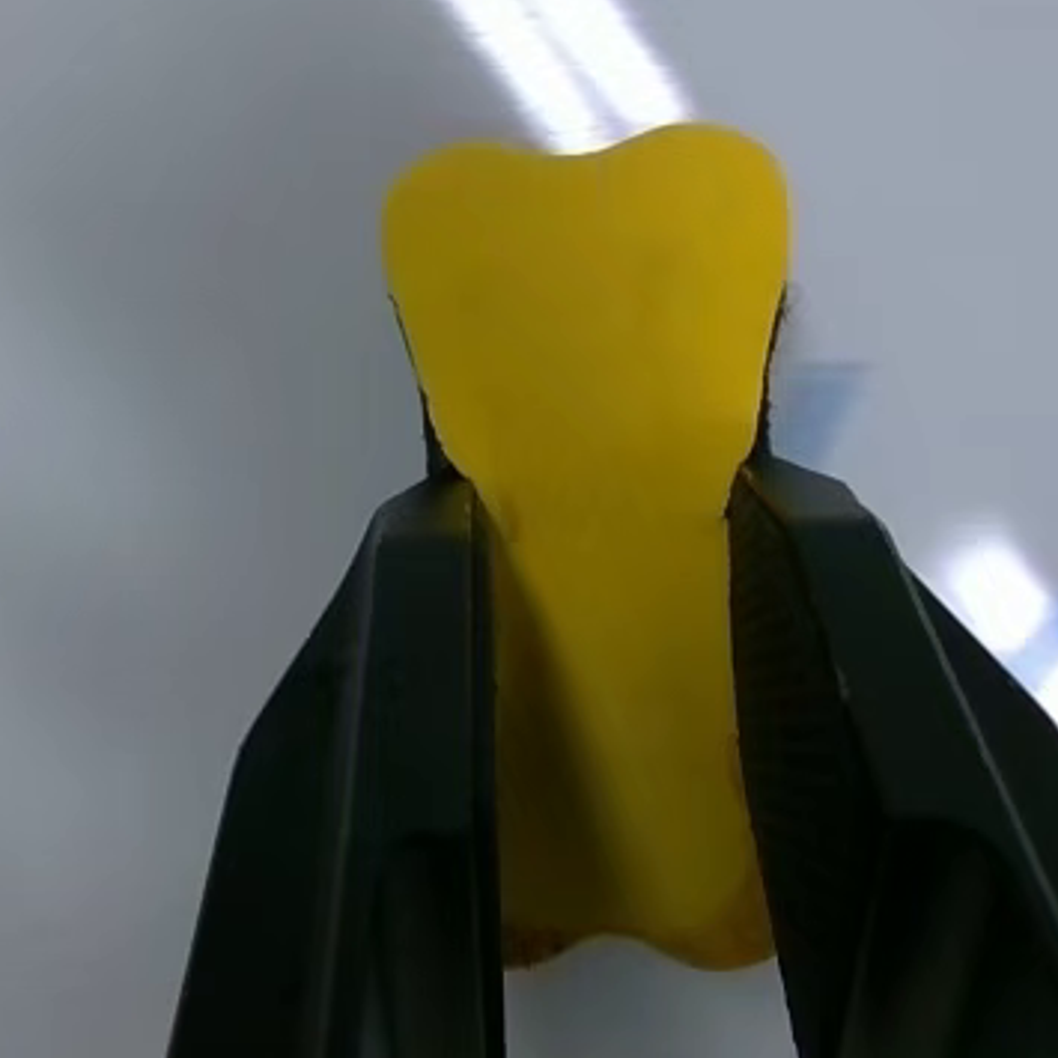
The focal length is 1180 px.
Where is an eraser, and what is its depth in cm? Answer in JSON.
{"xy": [591, 284], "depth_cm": 9.6}
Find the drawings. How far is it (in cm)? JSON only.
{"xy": [824, 412], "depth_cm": 12.5}
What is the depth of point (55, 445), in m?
0.135
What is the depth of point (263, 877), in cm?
6.2
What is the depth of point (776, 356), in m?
0.126
